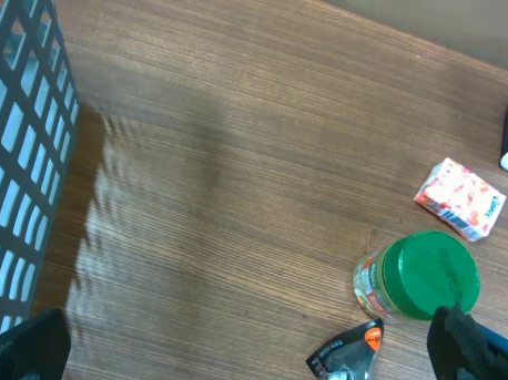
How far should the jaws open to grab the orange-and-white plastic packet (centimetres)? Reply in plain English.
It measures about 7.6 centimeters.
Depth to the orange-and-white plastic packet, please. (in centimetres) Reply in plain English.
About 36.0 centimeters from the camera.
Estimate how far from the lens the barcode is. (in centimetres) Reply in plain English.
Somewhere near 36.7 centimeters.
